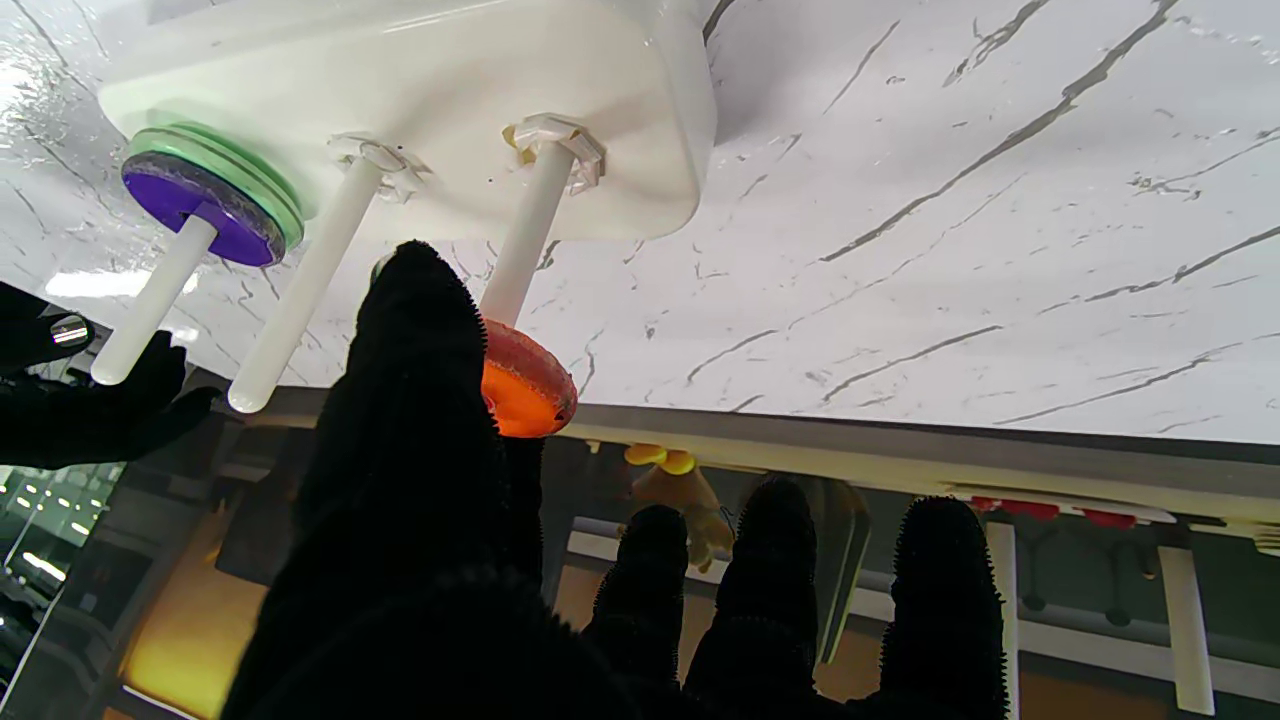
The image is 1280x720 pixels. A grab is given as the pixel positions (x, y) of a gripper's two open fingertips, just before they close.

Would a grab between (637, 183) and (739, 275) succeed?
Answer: No

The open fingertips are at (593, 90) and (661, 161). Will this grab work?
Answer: No

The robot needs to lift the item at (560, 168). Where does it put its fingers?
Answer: [[517, 135], [595, 207]]

